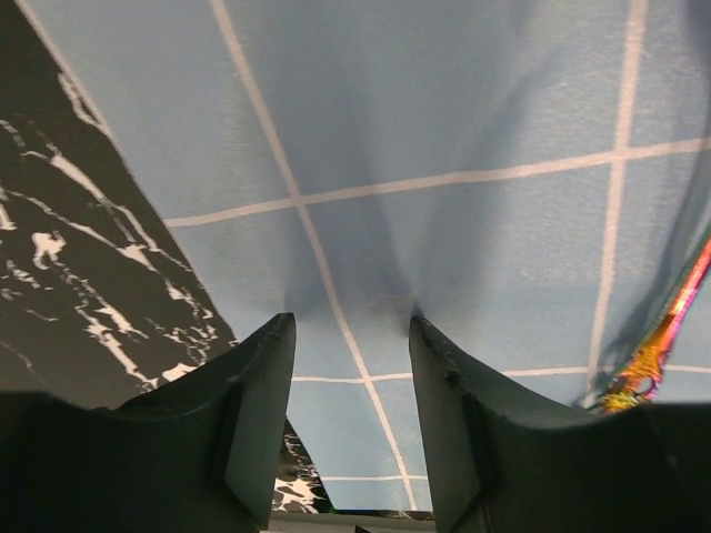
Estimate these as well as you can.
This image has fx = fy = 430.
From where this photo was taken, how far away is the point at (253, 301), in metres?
0.154 metres
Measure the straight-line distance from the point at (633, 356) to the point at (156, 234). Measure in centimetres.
16.2 centimetres
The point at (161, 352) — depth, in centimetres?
18.6 centimetres
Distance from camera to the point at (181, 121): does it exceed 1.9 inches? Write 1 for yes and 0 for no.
1
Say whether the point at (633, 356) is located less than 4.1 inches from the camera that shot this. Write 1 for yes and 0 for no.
0
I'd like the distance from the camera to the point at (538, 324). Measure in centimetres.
14.0 centimetres
